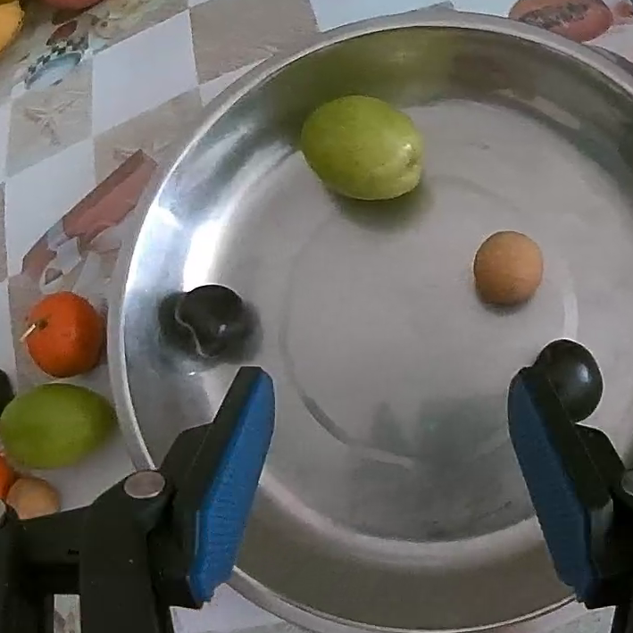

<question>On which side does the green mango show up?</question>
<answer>left</answer>
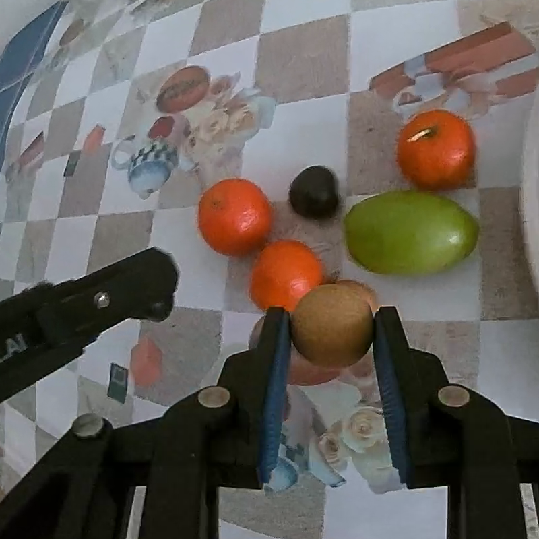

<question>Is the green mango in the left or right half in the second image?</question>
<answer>right</answer>
